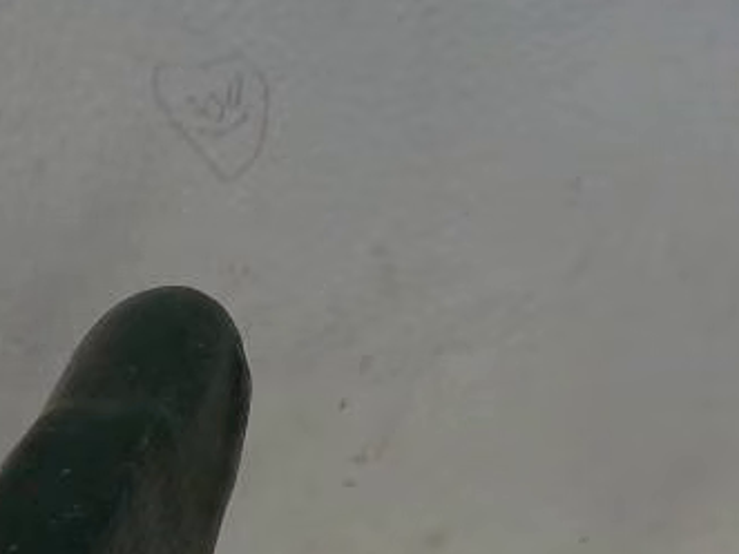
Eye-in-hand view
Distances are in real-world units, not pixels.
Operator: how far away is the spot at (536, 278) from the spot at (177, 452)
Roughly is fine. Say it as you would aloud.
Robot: two hundred ninety-seven millimetres
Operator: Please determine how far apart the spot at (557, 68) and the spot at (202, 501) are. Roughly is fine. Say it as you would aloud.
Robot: two hundred forty-three millimetres
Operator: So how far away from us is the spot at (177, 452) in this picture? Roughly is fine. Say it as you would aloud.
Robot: seventy-nine millimetres
